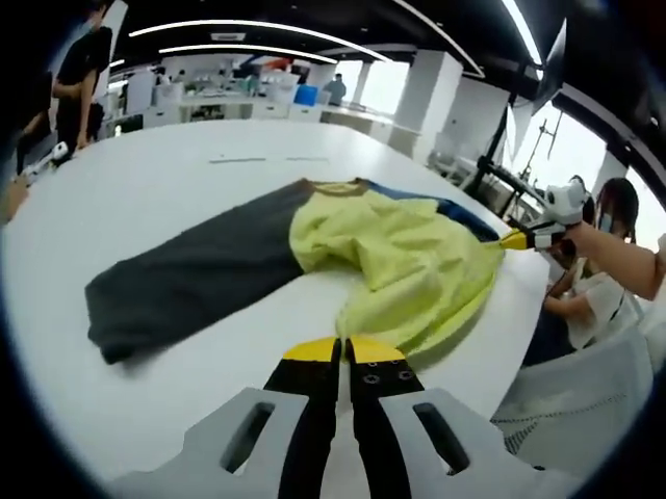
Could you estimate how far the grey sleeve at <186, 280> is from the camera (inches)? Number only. 6.4
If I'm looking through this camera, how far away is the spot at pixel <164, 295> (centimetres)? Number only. 14.0
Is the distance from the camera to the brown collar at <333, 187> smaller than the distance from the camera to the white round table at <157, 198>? No
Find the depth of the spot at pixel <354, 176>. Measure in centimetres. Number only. 47.9
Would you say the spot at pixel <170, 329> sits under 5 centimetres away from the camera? No
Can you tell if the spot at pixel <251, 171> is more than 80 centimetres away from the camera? No
